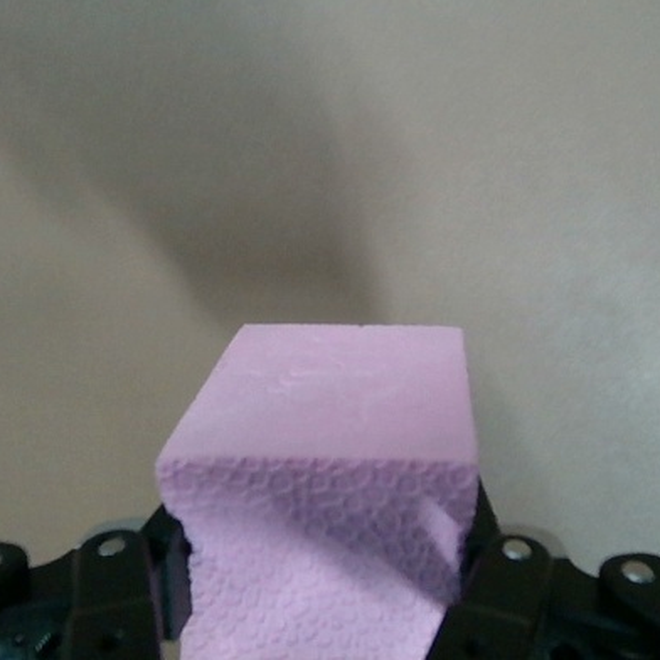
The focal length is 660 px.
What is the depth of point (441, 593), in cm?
12.4
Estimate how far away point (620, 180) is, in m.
0.242
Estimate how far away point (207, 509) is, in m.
0.121
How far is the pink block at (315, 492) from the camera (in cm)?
12.2
